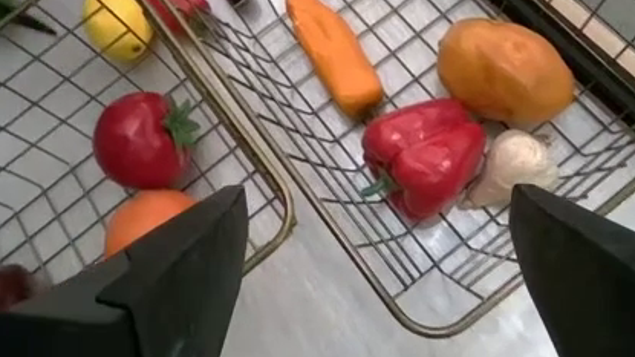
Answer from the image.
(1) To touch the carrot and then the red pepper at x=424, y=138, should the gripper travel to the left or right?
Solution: Right
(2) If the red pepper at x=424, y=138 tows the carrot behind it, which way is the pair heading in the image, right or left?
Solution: Right
